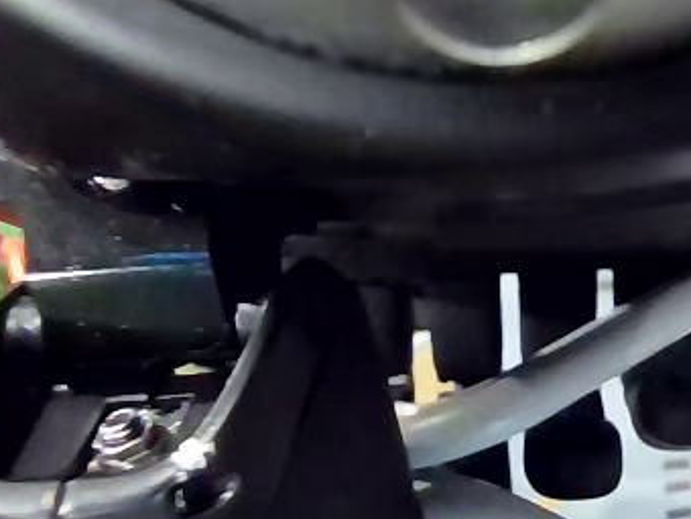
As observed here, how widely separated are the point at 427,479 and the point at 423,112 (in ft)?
0.21

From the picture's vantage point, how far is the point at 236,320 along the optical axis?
0.209ft

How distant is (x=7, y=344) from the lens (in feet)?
0.22

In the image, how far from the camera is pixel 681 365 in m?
0.11

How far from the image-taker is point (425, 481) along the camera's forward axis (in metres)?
0.10

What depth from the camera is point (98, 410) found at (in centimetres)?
6.1

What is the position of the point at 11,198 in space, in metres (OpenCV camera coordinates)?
(-0.032, -0.005, 0.066)

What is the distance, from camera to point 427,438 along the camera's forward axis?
93mm

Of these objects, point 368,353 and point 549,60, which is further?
point 368,353

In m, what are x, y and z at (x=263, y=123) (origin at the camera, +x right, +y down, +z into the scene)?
(-0.006, -0.010, 0.052)

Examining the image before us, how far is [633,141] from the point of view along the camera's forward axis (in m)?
0.05

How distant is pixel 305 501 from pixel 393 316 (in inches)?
1.94

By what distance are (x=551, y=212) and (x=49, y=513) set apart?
5.2 centimetres

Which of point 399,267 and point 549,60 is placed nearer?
point 549,60

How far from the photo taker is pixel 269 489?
5.3 centimetres

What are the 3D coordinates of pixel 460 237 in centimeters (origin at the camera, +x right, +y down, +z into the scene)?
(1.3, -0.3, 7.1)

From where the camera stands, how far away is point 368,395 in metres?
0.07

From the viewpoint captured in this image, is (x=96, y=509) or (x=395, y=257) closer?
(x=96, y=509)

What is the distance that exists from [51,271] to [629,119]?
5.5 centimetres

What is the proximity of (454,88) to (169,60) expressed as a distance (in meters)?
0.02

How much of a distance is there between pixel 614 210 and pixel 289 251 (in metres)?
0.04
